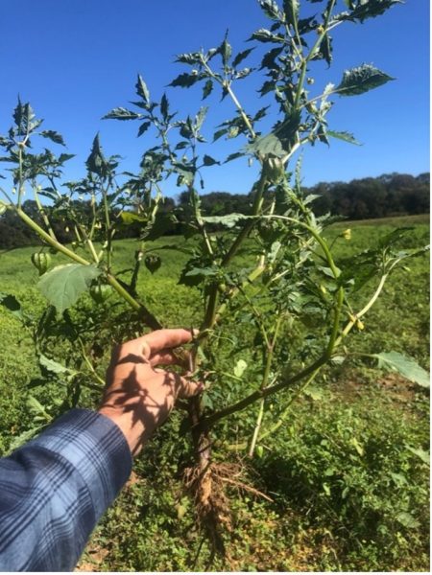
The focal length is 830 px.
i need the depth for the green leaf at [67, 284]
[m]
1.068 meters.
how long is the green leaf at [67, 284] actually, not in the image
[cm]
About 7.5 centimeters, I think.
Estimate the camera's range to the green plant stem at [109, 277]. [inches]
Roughly 48.1 inches from the viewpoint.
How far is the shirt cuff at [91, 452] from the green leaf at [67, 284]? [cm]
21.9 centimeters or so.
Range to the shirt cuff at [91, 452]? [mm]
Its depth is about 1071 millimeters.
